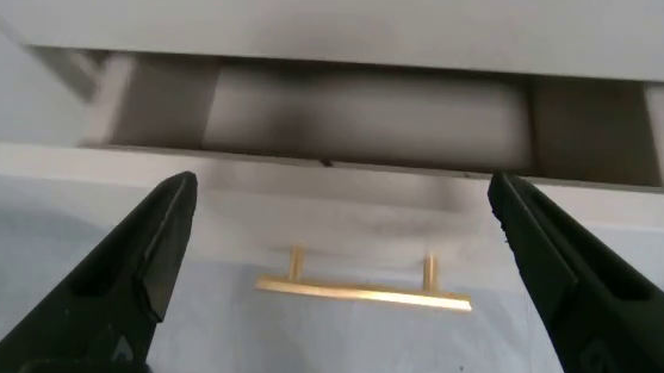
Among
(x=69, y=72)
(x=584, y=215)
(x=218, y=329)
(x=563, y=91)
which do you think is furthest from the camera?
(x=218, y=329)

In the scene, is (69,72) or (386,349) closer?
(69,72)

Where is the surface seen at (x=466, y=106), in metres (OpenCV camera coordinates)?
(0.137, -0.081, 0.403)

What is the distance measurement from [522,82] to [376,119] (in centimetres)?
15.7

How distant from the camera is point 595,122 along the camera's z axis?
0.288m

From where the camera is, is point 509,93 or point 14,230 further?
point 14,230

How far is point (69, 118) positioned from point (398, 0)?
271mm

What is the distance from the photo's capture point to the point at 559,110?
1.116 feet

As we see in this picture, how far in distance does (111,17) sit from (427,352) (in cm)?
65.3

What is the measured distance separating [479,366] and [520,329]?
0.094m

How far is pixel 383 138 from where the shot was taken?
393mm

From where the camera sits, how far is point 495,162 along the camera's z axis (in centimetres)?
38.7

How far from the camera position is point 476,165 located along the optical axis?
1.264 feet

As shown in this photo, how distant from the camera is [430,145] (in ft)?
1.283

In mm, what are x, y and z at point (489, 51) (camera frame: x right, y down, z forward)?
(80, -69, 202)

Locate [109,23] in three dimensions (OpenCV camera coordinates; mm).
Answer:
(-115, -84, 197)

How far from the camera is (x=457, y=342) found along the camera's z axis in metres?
0.664

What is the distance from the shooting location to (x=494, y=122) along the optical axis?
397 mm

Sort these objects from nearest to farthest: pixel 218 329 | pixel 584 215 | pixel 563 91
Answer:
pixel 584 215, pixel 563 91, pixel 218 329

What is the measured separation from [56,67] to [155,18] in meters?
0.097

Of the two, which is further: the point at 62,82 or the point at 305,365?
the point at 305,365

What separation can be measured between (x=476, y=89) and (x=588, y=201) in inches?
10.24

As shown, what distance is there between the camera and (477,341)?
664 millimetres
